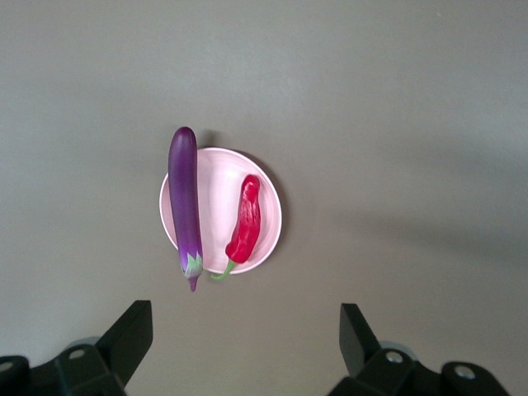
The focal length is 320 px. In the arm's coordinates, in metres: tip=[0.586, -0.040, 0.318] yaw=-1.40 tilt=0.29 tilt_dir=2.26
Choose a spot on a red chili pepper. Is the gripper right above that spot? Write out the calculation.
Red chili pepper: at (246, 231)
Going straight down, the gripper lands at: (313, 195)
Offset right in the picture ≈ -0.093 m
Offset up in the picture ≈ -0.048 m
Picture right, in the arm's axes = (cos(yaw), sin(yaw)) = (cos(-1.40), sin(-1.40)) = (0.170, -0.985)
Picture up, in the arm's axes = (-sin(yaw), cos(yaw)) = (0.985, 0.170)
Move = offset right × picture right + offset up × picture up = -0.093 × (0.170, -0.985) + (-0.048) × (0.985, 0.170) = (-0.063, 0.083) m
New position = tip + move = (0.586, -0.040) + (-0.063, 0.083) = (0.523, 0.043) m
Distance to move = √((-0.063)² + 0.083²) = 0.104 m
Lined up (within 0.02 m)? 0.104 ≥ 0.02, so no
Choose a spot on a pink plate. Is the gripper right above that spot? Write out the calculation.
Pink plate: at (224, 168)
Going straight down, the gripper lands at: (313, 195)
Offset right in the picture ≈ -0.133 m
Offset up in the picture ≈ 0.039 m
Picture right, in the arm's axes = (cos(yaw), sin(yaw)) = (cos(-1.40), sin(-1.40)) = (0.170, -0.985)
Picture up, in the arm's axes = (-sin(yaw), cos(yaw)) = (0.985, 0.170)
Move = offset right × picture right + offset up × picture up = -0.133 × (0.170, -0.985) + 0.039 × (0.985, 0.170) = (0.016, 0.138) m
New position = tip + move = (0.586, -0.040) + (0.016, 0.138) = (0.602, 0.098) m
Distance to move = √(0.016² + 0.138²) = 0.139 m
Lined up (within 0.02 m)? 0.139 ≥ 0.02, so no
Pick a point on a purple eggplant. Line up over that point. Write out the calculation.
Purple eggplant: at (182, 152)
Going straight down, the gripper lands at: (313, 195)
Offset right in the picture ≈ -0.166 m
Offset up in the picture ≈ 0.069 m
Picture right, in the arm's axes = (cos(yaw), sin(yaw)) = (cos(-1.40), sin(-1.40)) = (0.170, -0.985)
Picture up, in the arm's axes = (-sin(yaw), cos(yaw)) = (0.985, 0.170)
Move = offset right × picture right + offset up × picture up = -0.166 × (0.170, -0.985) + 0.069 × (0.985, 0.170) = (0.040, 0.175) m
New position = tip + move = (0.586, -0.040) + (0.040, 0.175) = (0.626, 0.135) m
Distance to move = √(0.040² + 0.175²) = 0.180 m
Lined up to begin with (within 0.02 m)? 0.180 ≥ 0.02, so no
